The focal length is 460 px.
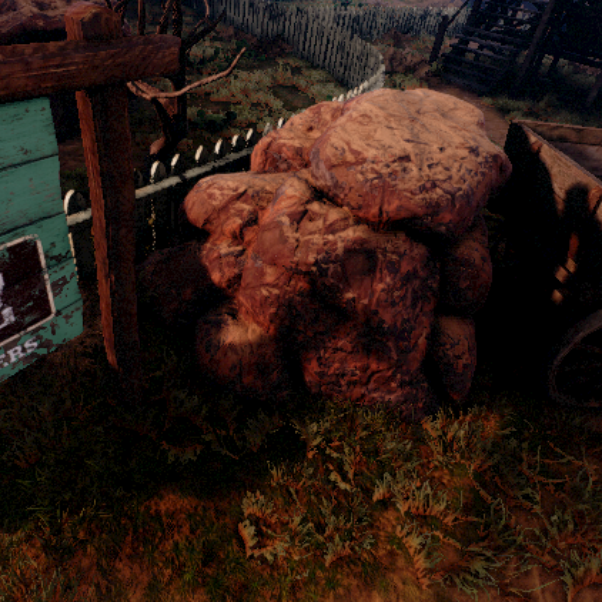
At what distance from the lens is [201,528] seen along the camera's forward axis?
2610 mm

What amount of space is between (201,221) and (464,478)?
2.53 meters

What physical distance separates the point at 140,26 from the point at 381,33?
13.6 meters

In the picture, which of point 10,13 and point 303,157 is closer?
point 303,157

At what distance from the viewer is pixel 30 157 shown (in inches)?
59.7

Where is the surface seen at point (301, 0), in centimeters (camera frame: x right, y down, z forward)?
(2, -1363, 1950)

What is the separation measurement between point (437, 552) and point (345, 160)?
2.32m

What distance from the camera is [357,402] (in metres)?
3.30

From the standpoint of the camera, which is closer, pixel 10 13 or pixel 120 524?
pixel 120 524

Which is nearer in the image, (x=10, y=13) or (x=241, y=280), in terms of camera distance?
(x=241, y=280)

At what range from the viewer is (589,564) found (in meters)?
2.77

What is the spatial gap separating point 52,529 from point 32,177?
1.86 m

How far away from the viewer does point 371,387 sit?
3231mm

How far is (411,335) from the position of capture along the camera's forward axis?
3.14 m

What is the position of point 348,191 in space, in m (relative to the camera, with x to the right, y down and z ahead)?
(0.30, -0.71, 2.91)

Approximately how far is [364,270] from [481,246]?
111 centimetres

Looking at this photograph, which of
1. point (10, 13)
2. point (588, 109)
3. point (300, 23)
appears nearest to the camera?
point (10, 13)

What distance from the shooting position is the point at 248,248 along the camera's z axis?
3278 millimetres

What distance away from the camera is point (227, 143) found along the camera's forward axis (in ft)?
21.7

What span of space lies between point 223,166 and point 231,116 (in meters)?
2.99

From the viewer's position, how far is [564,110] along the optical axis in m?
10.5

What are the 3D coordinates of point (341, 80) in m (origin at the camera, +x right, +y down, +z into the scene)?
(0.93, -5.15, 10.24)

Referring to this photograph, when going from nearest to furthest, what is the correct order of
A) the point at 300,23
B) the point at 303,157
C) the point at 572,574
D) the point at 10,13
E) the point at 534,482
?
the point at 572,574, the point at 534,482, the point at 303,157, the point at 10,13, the point at 300,23
